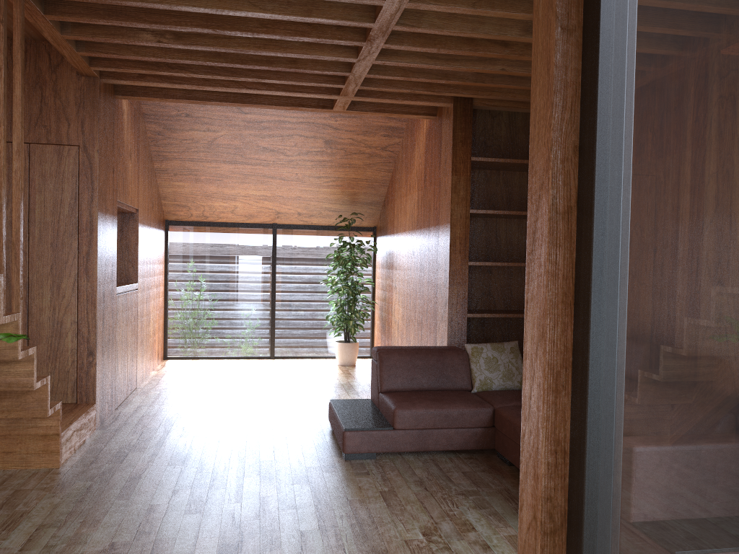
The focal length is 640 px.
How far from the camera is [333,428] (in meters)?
4.12

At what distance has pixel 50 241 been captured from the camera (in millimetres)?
4105

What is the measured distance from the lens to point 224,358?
7275 millimetres

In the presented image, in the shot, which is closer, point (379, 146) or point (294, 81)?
point (294, 81)

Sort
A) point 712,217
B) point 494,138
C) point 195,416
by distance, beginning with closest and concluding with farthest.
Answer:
point 712,217, point 195,416, point 494,138

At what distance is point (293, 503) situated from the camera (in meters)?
3.00

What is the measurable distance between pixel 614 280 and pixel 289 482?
8.43 feet

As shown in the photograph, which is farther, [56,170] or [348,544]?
[56,170]

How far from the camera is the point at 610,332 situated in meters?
1.12

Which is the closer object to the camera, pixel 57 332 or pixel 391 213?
pixel 57 332

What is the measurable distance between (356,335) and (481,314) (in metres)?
3.10

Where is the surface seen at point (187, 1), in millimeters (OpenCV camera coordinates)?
(-878, -1279, 2926)

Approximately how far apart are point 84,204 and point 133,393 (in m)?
1.88

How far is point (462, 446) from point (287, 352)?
13.0 feet

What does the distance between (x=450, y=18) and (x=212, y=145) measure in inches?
139

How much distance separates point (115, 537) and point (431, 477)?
158 cm

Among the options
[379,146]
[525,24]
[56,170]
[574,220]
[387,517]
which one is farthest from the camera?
[379,146]

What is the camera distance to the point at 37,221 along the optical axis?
161 inches

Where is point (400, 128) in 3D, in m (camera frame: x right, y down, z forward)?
(0.19, -1.45, 6.10)

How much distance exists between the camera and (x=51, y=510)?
9.40 feet

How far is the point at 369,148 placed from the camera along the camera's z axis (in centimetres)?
632

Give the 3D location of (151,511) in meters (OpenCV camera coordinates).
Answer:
(-1.03, 1.04, 2.87)

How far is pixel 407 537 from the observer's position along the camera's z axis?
2.67 m
